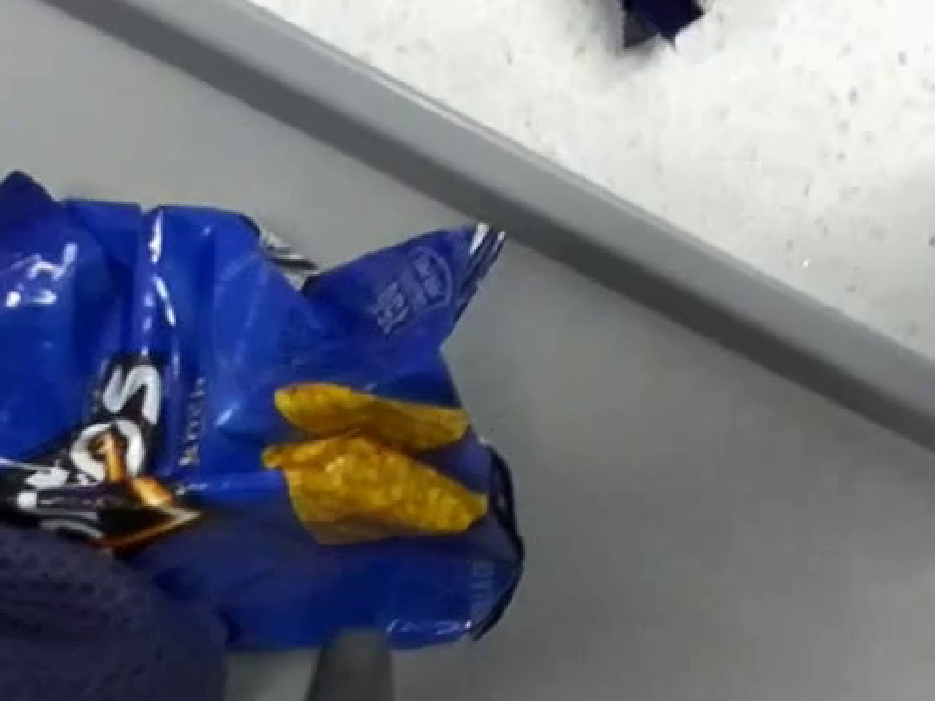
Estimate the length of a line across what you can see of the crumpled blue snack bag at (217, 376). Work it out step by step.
Real span ≈ 8.1 cm
Opposite edges: (193, 599), (236, 212)
Span in pixels = √((236 - 193)² + (599 - 212)²) = 389 px
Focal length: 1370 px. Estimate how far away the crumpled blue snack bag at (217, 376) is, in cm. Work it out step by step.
Distance from the camera = focal length × real span / span in pixels = 1370 × 8.1 / 389 = 28.5 cm
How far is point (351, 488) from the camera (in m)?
0.268
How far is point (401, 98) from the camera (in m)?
0.295
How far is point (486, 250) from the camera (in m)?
0.280
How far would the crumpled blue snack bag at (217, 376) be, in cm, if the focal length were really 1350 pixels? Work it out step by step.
Distance from the camera = focal length × real span / span in pixels = 1350 × 8.1 / 389 = 28.1 cm
